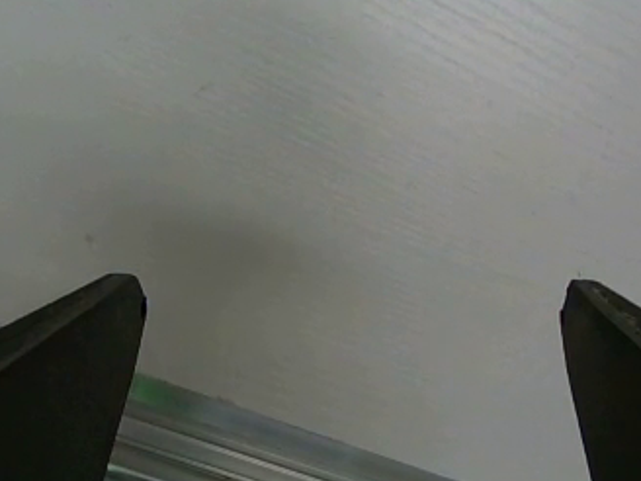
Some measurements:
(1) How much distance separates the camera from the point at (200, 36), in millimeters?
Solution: ~274 mm
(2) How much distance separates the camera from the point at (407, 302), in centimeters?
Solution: ~30.8 cm
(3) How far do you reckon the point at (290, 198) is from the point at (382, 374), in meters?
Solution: ~0.084 m
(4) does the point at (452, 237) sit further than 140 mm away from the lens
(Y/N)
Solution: Y
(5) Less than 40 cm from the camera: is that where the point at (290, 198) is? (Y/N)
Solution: Y
